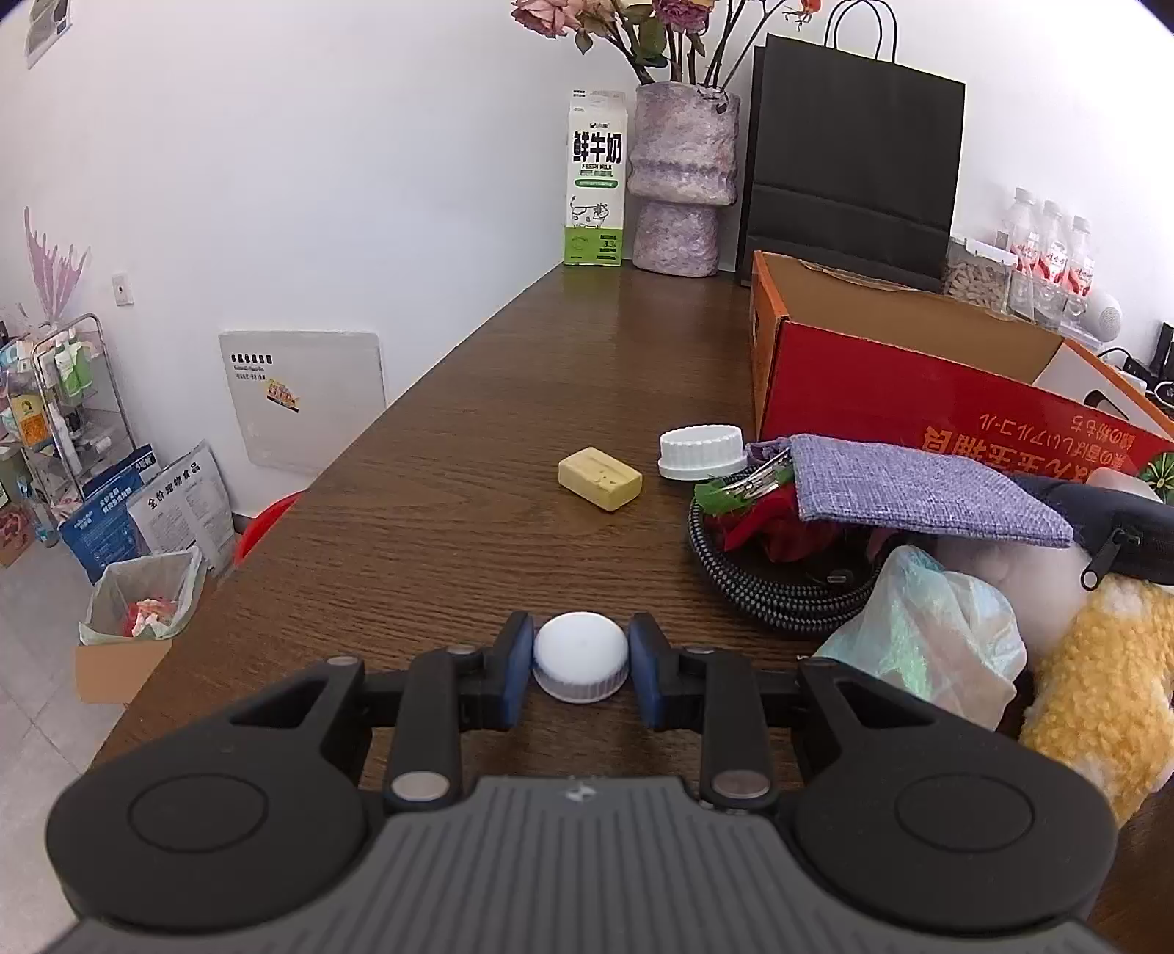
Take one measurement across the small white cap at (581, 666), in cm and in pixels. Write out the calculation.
Physical span ≈ 2.6 cm
Edge pixels: (581, 611), (581, 704)
Span in pixels = 704 − 611 = 93 px
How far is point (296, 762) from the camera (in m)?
0.058
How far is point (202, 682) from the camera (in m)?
0.149
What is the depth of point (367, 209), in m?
0.758
